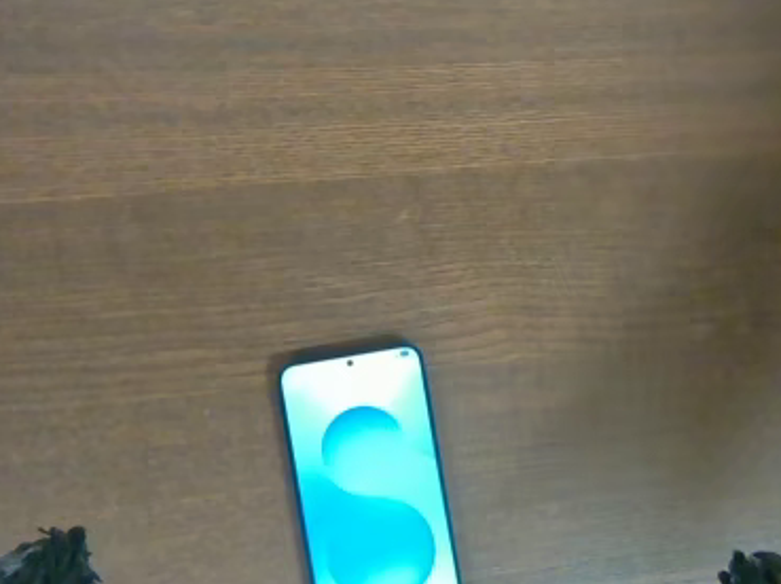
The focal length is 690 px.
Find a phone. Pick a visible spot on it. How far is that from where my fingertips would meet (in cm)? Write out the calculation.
Where the fingertips would meet: pixel (413, 583), depth ≈ 9.5 cm
Phone: pixel (356, 394), depth ≈ 35.2 cm
Forward = object depth - fingertip depth = 35.2 - 9.5 = 25.7 cm
Right of the fingertips ≈ -3.1 cm
Down from the fingertips ≈ -0.6 cm
Distance = √(forward² + right² + down²) = √(25.7² + (-3.1)² + (-0.6)²) = 25.9 cm
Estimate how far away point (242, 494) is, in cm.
35.1
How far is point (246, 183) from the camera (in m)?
0.361
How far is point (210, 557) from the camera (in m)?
0.347
